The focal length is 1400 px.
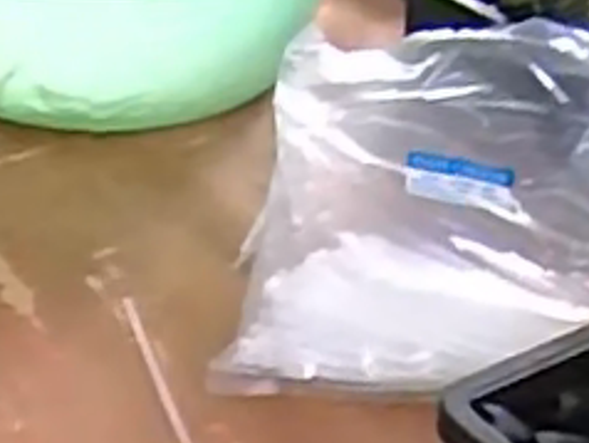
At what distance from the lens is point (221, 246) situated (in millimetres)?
697

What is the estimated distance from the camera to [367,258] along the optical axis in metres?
0.643

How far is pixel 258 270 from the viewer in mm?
647

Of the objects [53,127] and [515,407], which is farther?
[53,127]

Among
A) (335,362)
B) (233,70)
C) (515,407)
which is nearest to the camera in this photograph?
(515,407)

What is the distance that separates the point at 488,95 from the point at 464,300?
0.132 metres

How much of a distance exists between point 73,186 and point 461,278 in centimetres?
23.0

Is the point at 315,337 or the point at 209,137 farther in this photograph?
the point at 209,137

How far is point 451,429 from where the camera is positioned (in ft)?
1.673

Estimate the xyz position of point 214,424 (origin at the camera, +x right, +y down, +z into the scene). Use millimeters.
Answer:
(-34, 85, 595)

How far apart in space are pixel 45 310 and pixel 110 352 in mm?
41

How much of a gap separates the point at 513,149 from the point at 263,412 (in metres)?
0.189

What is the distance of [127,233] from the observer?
27.85 inches

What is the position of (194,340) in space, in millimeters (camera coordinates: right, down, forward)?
(-45, 53, 630)

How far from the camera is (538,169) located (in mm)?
692

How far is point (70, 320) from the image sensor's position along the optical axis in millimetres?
643

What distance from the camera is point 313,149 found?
0.680 m

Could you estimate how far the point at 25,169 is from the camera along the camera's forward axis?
2.479 ft

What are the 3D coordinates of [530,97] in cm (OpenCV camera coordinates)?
(11.9, -6.2, 69.8)

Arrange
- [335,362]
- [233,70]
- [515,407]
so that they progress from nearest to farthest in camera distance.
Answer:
[515,407]
[335,362]
[233,70]

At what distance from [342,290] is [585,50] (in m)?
0.201

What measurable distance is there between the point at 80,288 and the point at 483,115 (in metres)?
0.216
